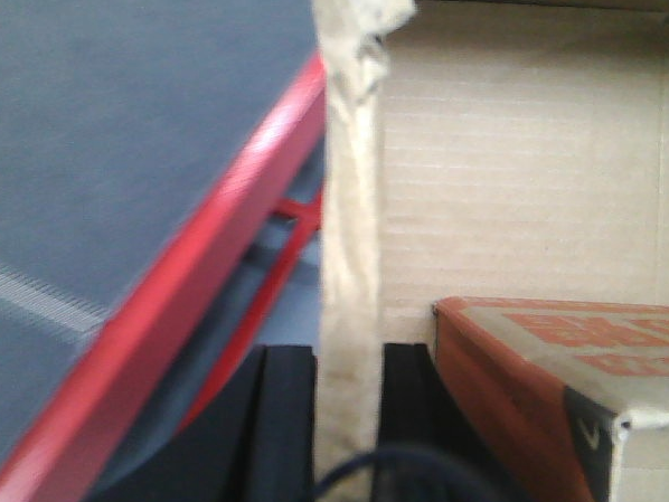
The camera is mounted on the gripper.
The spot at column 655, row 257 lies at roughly 10.6in from the camera.
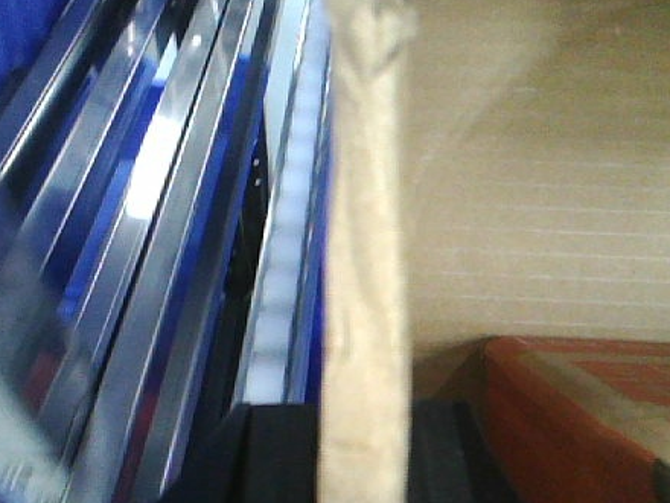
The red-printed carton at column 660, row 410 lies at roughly 7.4in from the camera.
